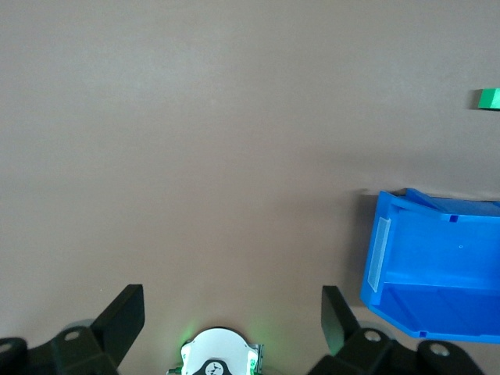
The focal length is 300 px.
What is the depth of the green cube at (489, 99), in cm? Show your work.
Actual size ≈ 3.6 cm
Edges: (489, 88), (489, 108)
Size in the image = 108 − 88 = 20 px
Depth = focal length × actual size ÷ size in the image = 300 × 3.6 ÷ 20 = 54.0 cm
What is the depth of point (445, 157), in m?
0.576
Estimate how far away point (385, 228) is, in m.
0.572
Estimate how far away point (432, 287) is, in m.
0.652
